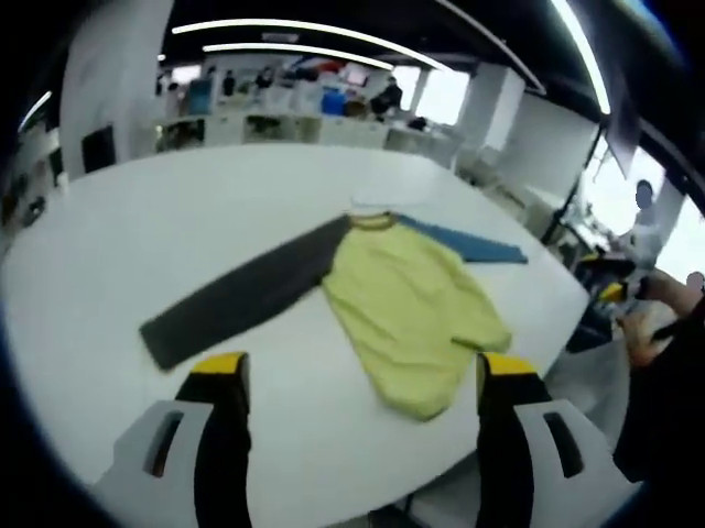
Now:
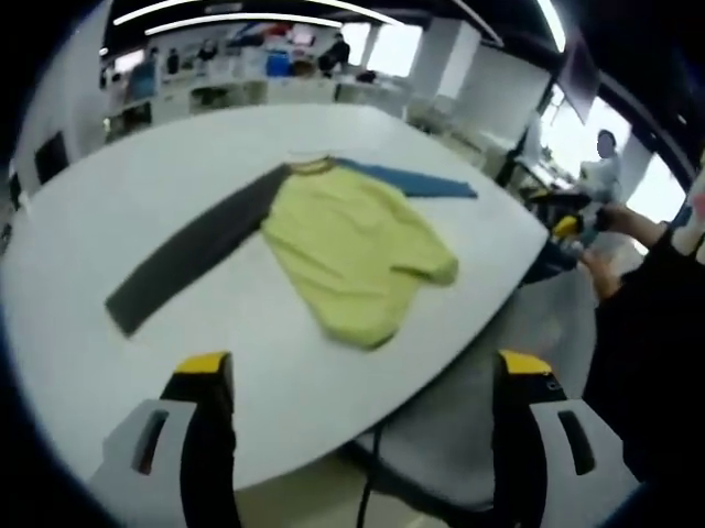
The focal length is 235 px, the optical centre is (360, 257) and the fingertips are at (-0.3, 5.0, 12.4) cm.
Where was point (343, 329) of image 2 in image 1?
[399, 399]
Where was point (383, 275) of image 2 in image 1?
[440, 346]
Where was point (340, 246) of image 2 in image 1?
[401, 313]
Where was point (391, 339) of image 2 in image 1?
[443, 412]
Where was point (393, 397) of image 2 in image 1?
[436, 467]
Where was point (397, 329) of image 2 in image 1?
[449, 403]
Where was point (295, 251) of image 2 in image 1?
[356, 312]
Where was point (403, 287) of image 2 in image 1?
[458, 360]
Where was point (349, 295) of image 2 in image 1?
[407, 365]
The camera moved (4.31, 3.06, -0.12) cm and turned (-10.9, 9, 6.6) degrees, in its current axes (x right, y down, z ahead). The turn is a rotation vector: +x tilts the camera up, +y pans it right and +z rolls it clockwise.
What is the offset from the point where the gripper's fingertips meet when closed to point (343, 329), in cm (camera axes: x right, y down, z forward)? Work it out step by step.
Same point in image 1: (399, 399)
Lens distortion: too large to triangulate
Depth by eye ≈ 27.8 cm
Right of the camera ≈ -2.1 cm
Down from the camera ≈ 8.8 cm
Offset = (right, down, depth) − fingertips = (-2.1, 8.8, 27.8) − (-0.3, 5.0, 12.4) = (-1.8, 3.8, 15.4) cm
Between the fingers? no
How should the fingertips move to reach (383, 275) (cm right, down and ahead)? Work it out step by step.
Same point in image 1: (440, 346)
Lens distortion: too large to triangulate
Depth by eye ≈ 35.2 cm
Right of the camera = (x − centre x) × depth / focal length = (383 − 360) × 35.2 / 235 = 3.4 cm
Down from the camera = (y − centre y) × depth / focal length = (275 − 257) × 35.2 / 235 = 2.7 cm
Offset = (right, down, depth) − fingertips = (3.4, 2.7, 35.2) − (-0.3, 5.0, 12.4) = (3.7, -2.3, 22.8) cm
Between the fingers? no
